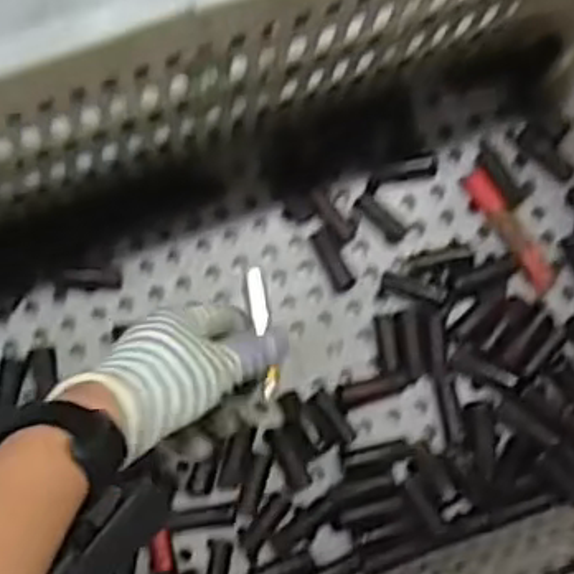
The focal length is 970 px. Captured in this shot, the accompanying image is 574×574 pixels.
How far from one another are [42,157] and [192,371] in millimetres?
149

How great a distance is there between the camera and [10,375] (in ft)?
2.199

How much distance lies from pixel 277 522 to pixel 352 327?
14.8 cm

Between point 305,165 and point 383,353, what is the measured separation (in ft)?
0.475

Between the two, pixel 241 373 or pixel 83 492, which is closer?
pixel 83 492

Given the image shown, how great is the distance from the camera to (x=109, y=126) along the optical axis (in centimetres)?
53.7

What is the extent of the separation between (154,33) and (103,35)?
2.3cm

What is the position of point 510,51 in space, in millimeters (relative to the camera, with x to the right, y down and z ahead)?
(154, -161, 685)

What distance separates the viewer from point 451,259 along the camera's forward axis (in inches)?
27.58

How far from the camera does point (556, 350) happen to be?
27.46 inches

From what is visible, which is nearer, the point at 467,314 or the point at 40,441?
the point at 40,441

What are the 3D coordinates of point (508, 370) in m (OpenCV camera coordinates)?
(0.157, 0.060, 0.689)

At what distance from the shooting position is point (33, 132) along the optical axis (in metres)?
0.512

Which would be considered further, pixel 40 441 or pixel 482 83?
pixel 482 83

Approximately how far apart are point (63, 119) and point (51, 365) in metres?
0.223

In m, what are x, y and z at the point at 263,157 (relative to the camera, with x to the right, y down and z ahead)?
(-0.017, -0.090, 0.691)

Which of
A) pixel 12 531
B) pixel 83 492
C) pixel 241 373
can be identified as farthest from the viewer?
pixel 241 373

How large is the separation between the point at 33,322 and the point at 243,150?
0.624 feet

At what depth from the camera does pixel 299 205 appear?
694mm

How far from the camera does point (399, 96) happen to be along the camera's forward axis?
0.689 m

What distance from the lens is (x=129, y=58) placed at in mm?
468

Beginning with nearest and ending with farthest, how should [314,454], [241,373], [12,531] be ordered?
[12,531] → [241,373] → [314,454]

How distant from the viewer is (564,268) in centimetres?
70.5
